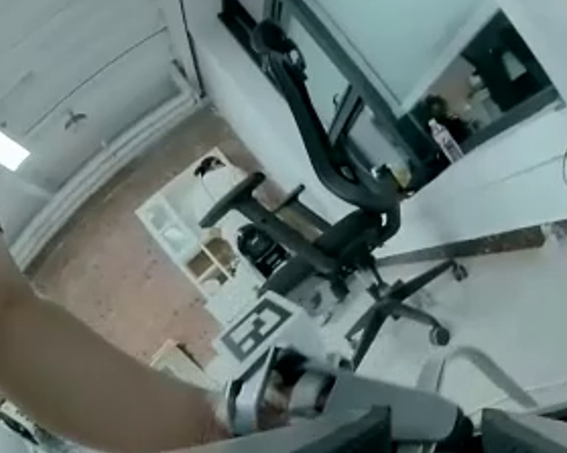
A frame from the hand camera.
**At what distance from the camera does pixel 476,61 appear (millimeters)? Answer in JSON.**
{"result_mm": 1030}

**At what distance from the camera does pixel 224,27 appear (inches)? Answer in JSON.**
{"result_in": 107}

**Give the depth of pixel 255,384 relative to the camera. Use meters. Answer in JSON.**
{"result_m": 0.19}

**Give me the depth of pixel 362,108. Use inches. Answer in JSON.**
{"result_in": 78}

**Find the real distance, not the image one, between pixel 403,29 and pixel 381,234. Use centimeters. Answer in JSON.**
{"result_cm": 97}

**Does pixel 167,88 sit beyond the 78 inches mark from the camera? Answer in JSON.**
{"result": true}

